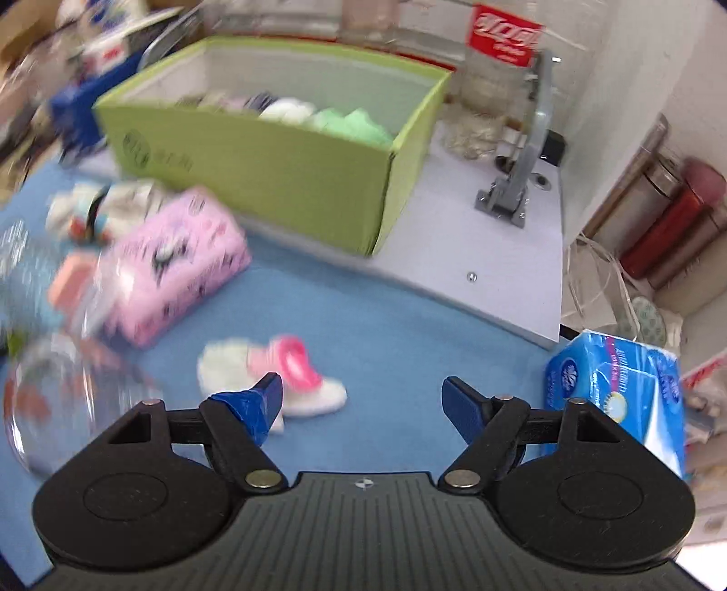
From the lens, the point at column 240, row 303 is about 0.225 meters away.
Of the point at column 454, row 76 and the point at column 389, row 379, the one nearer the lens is the point at column 389, row 379.
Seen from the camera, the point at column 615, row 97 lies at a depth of 0.203 meters.
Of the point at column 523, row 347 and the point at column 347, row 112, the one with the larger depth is the point at column 347, row 112.
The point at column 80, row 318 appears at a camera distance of 0.154 meters.
